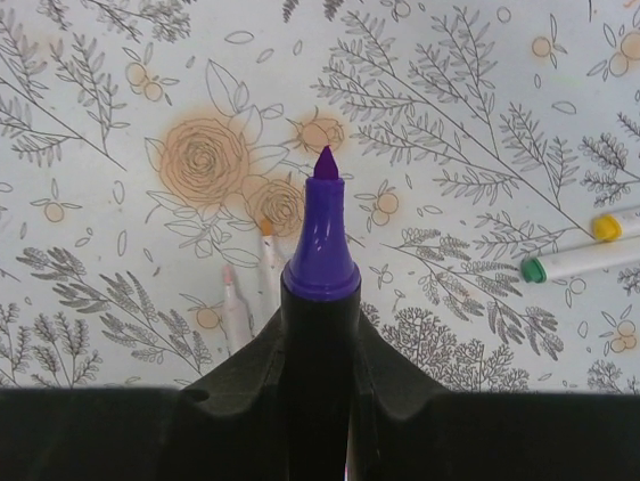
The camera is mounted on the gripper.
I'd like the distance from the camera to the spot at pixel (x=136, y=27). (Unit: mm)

199 mm

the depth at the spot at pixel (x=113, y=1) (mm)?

197 mm

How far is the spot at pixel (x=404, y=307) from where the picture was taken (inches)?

8.8 in

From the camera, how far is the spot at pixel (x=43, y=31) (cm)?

19.9 cm

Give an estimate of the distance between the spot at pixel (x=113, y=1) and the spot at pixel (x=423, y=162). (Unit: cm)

15.5 cm

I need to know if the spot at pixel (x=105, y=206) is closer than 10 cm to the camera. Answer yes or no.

no

